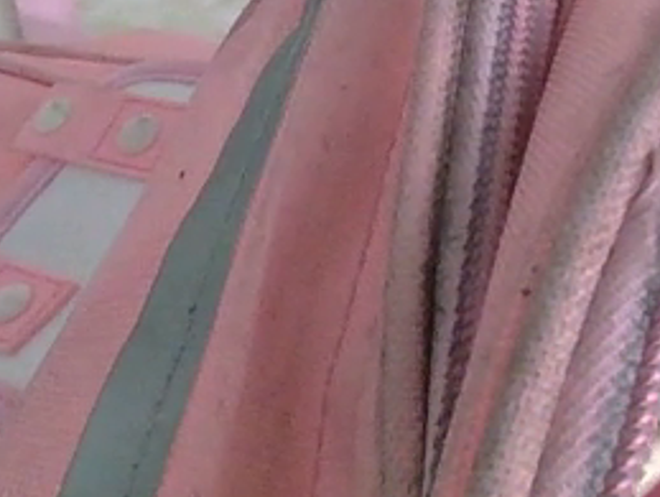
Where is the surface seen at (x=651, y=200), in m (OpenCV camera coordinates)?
(0.025, -0.004, 0.077)

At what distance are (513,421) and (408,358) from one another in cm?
1.6

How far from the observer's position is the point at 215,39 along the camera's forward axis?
48.4 centimetres

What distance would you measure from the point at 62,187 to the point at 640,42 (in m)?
0.24

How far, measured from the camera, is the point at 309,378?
0.404ft

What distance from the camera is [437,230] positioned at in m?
0.09

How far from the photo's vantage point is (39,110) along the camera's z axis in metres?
0.33

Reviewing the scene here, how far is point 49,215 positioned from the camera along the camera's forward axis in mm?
298

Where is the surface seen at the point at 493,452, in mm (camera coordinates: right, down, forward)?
(12, 15, 73)

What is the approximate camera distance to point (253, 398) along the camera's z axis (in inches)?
5.00

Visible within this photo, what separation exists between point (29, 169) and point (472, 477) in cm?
26.0

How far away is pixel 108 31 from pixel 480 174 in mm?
413

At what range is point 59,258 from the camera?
0.949 ft

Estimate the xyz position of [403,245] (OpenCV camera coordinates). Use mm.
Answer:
(7, 0, 90)

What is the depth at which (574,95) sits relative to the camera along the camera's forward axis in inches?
3.43

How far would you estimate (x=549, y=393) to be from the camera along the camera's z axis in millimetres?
74
